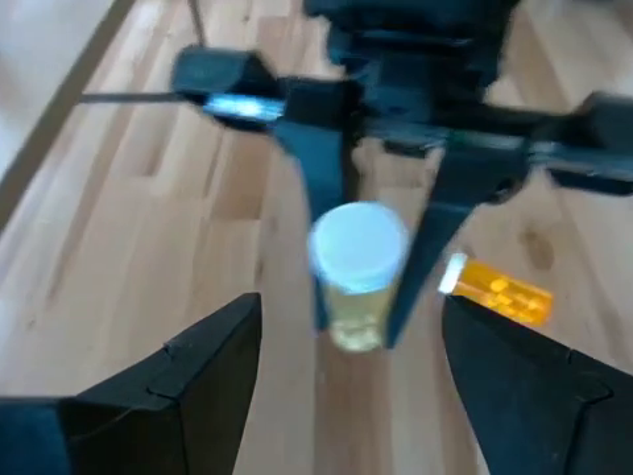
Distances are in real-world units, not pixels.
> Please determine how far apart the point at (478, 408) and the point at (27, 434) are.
My estimate is 8.0 cm.
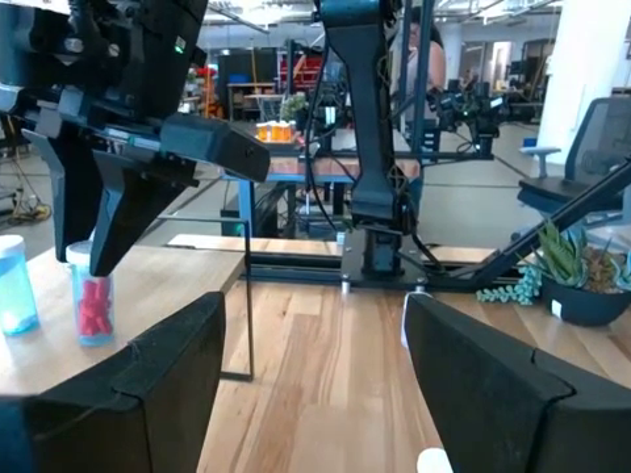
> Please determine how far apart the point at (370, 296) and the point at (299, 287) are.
My estimate is 10.9 cm.
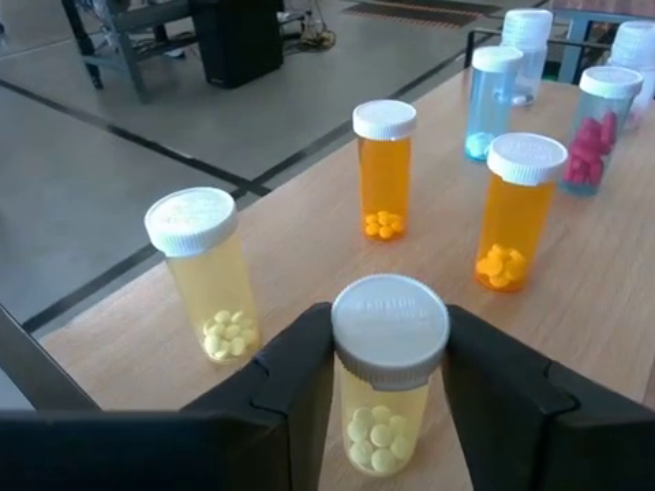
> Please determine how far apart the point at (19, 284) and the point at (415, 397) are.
My estimate is 194.3 cm.
